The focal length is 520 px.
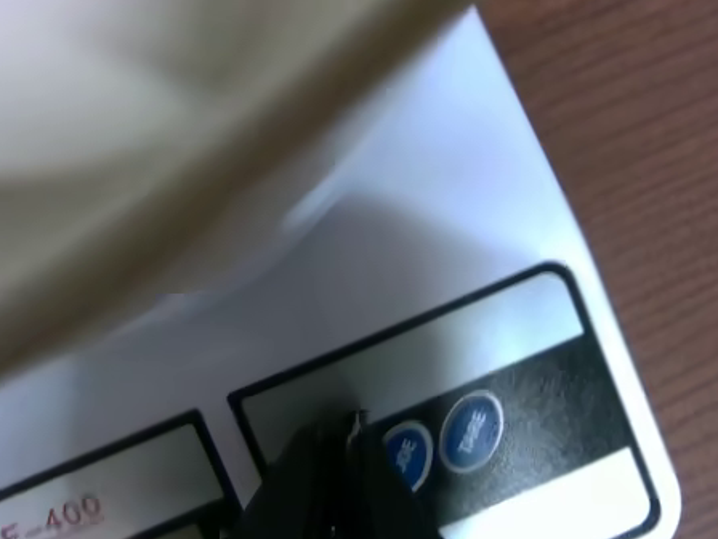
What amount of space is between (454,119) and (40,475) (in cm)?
9.9

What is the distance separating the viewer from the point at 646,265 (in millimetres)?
121

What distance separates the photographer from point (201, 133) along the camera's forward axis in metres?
0.108

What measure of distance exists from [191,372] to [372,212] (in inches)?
1.72

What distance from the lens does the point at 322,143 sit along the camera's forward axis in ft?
0.334

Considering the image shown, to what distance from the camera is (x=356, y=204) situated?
9.6 cm

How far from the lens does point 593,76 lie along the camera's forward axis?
0.126 m

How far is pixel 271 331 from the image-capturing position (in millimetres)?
94

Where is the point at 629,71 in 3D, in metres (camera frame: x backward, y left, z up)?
(-0.126, -0.064, 0.047)

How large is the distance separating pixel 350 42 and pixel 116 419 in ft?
0.287

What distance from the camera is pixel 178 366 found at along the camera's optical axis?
0.302 feet

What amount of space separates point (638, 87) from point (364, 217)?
79mm

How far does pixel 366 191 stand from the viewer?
9.7cm

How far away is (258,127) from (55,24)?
56 millimetres

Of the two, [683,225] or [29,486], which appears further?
[683,225]

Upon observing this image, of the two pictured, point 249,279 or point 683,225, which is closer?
point 249,279

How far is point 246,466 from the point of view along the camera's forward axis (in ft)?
0.303

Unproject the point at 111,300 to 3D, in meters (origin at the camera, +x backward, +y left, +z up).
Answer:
(-0.099, 0.048, -0.006)

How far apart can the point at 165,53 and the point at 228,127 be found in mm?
25

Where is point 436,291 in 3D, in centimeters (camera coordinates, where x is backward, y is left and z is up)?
(-9.6, -1.4, -0.4)

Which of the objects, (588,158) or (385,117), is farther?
(588,158)
